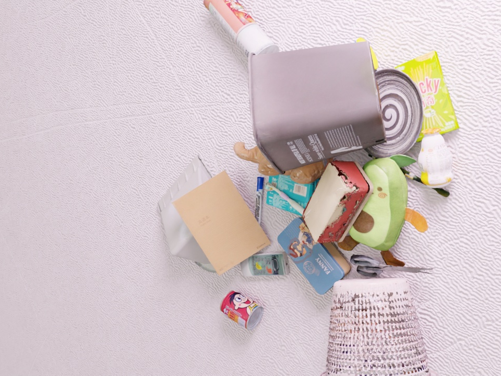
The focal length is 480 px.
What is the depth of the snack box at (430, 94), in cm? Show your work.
Opposite edges: (418, 56), (443, 133)
Actual size ≈ 15.7 cm
Apparent size = √((443 − 418)² + (133 − 56)²) = 81 px
Distance from the camera = focal length × actual size / apparent size = 480 × 15.7 / 81 = 93.0 cm
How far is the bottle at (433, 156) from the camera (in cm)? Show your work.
Opposite edges: (429, 132), (438, 187)
Actual size ≈ 10.5 cm
Apparent size = √((438 − 429)² + (187 − 132)²) = 56 px
Distance from the camera = focal length × actual size / apparent size = 480 × 10.5 / 56 = 90.0 cm
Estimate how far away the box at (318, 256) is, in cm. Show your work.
Opposite edges: (289, 222), (336, 281)
Actual size ≈ 16.8 cm
Apparent size = √((336 − 289)² + (281 − 222)²) = 75 px
Distance from the camera = focal length × actual size / apparent size = 480 × 16.8 / 75 = 107.5 cm
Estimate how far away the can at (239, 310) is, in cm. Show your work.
Opposite edges: (224, 298), (260, 321)
Actual size ≈ 10.7 cm
Apparent size = √((260 − 224)² + (321 − 298)²) = 43 px
Distance from the camera = focal length × actual size / apparent size = 480 × 10.7 / 43 = 119.4 cm
